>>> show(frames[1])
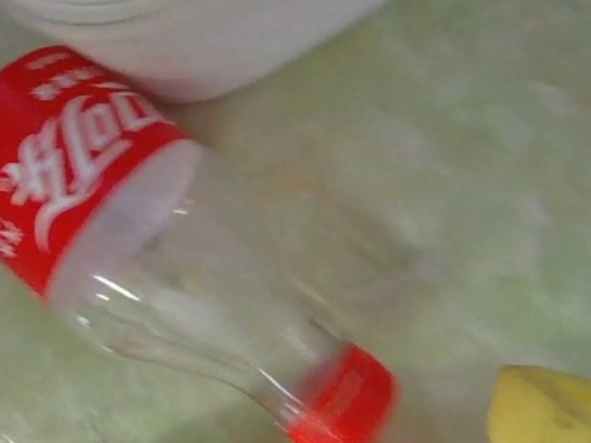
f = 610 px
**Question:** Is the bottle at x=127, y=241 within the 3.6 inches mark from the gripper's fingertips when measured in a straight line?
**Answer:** yes

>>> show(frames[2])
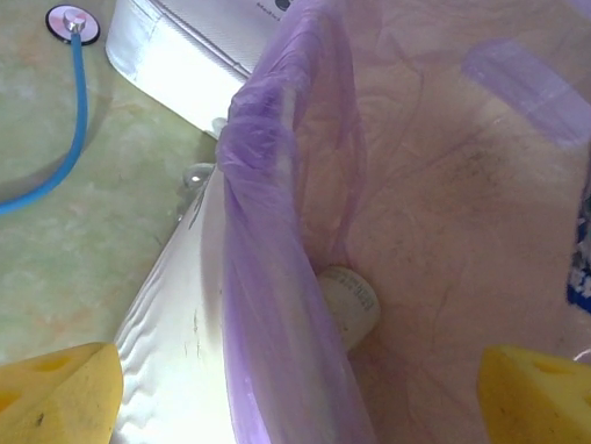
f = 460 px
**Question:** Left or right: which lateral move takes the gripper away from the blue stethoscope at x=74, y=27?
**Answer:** right

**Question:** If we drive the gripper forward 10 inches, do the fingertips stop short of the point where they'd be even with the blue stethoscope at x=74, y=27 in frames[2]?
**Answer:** yes

